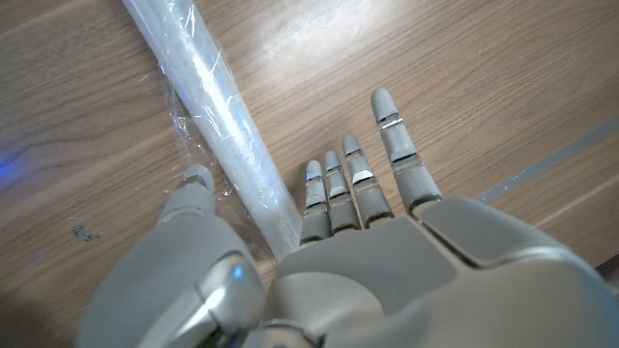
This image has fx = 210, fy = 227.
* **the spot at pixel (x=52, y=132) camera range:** 19.3 cm
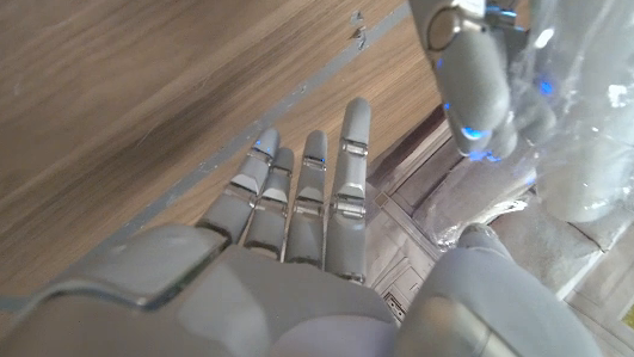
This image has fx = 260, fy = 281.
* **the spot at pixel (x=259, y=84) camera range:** 27.3 cm
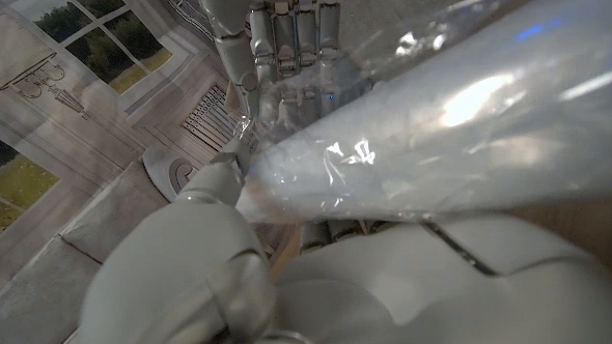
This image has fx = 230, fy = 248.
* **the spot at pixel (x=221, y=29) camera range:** 16.1 cm
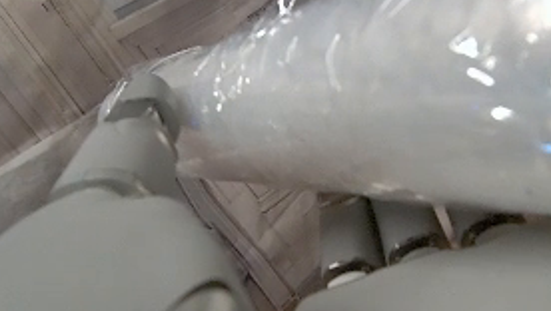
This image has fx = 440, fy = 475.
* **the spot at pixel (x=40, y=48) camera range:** 54.7 cm
